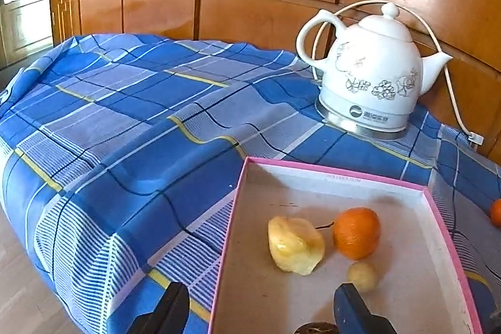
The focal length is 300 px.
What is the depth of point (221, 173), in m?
0.277
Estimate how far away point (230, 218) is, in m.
0.208
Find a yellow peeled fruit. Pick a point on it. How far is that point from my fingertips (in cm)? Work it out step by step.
Where the fingertips would meet: at (260, 286), depth ≈ 13.1 cm
Yellow peeled fruit: at (296, 244), depth ≈ 20.0 cm
Ahead = object depth − fingertip depth = 20.0 − 13.1 = 6.9 cm
Right of the fingertips ≈ 2.4 cm
Down from the fingertips ≈ -1.1 cm
Distance = √(ahead² + right² + down²) = √(6.9² + 2.4² + (-1.1)²) = 7.4 cm
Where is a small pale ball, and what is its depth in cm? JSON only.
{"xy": [362, 274], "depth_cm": 19.6}
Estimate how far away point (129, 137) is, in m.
0.329
